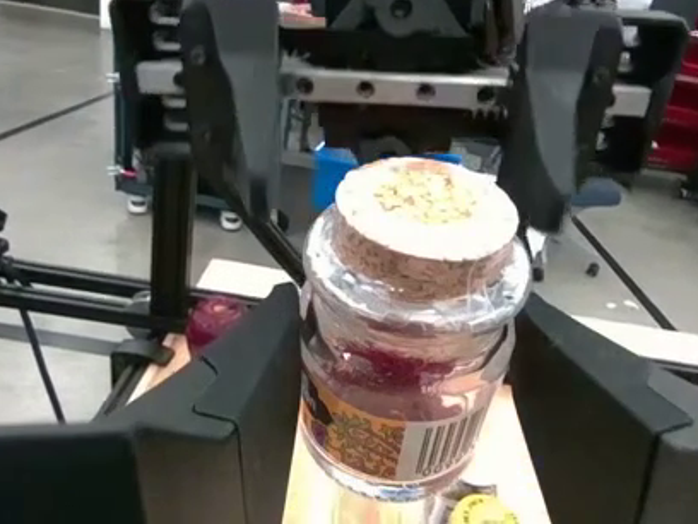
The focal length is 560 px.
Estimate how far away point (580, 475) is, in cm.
7.6
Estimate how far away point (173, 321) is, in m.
0.62
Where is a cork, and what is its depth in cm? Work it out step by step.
Pixel: (426, 223)
Endpoints: (334, 225), (513, 235)
Size in pixels = √((513 - 334)² + (235 - 225)²) = 179 px
Real size ≈ 2.9 cm
Distance from the camera = focal length × real size / size in pixels = 560 × 2.9 / 179 = 9.1 cm
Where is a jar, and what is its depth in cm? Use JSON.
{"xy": [414, 256], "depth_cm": 8.4}
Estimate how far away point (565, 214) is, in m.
0.12
